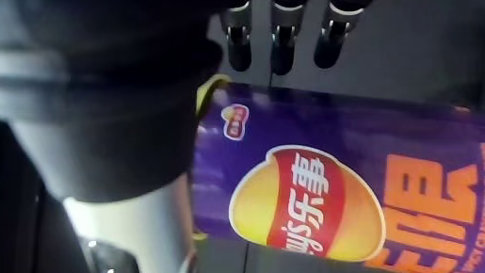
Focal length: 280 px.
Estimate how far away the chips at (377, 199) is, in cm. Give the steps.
Actual size: about 5.6 cm
Edges: (367, 266), (393, 103)
Size in pixels = sqrt((393 - 367)^2 + (266 - 103)^2) = 165 px
Depth = focal length * actual size / size in pixels = 280 * 5.6 / 165 = 9.5 cm
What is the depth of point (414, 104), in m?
0.102
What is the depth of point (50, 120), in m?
0.048
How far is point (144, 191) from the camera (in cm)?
6.1
